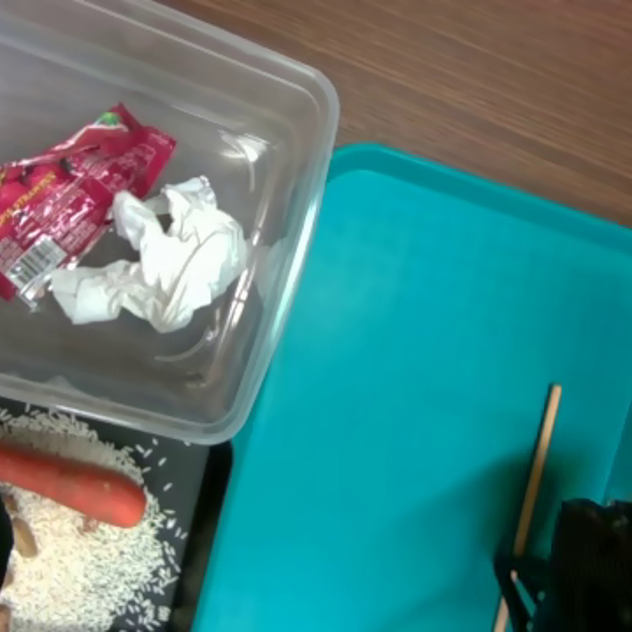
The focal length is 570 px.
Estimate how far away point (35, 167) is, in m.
0.314
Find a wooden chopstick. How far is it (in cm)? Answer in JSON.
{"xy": [555, 388], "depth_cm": 41.1}
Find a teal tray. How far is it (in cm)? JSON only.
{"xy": [481, 295], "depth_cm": 39.8}
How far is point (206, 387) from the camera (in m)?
0.360
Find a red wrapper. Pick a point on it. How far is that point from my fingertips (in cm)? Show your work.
Where the fingertips would meet: pixel (276, 519), depth ≈ 9.5 cm
Red wrapper: pixel (25, 222), depth ≈ 32.3 cm
Forward = object depth − fingertip depth = 32.3 − 9.5 = 22.8 cm
Right of the fingertips ≈ -14.5 cm
Down from the fingertips ≈ -8.8 cm
Straight-line distance = √(forward² + right² + down²) = √(22.8² + (-14.5)² + (-8.8)²) = 28.4 cm
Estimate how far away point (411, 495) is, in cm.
39.9
